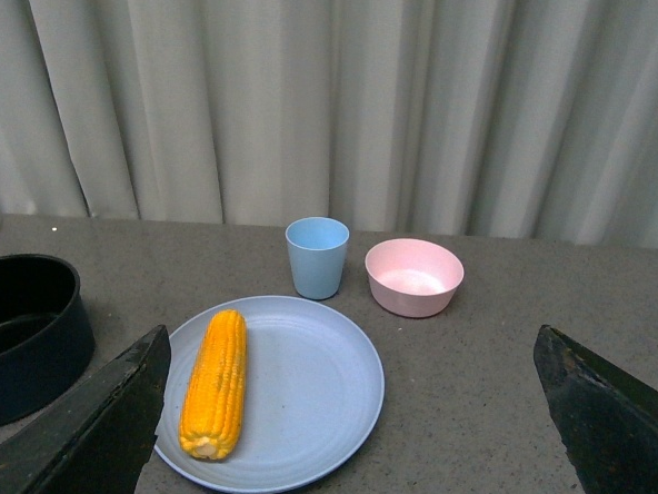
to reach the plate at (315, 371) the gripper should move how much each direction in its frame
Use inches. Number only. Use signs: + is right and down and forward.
(0.0, 10.9, 9.8)
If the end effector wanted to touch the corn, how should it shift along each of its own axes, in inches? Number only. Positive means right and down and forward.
(-3.4, 9.3, 6.3)
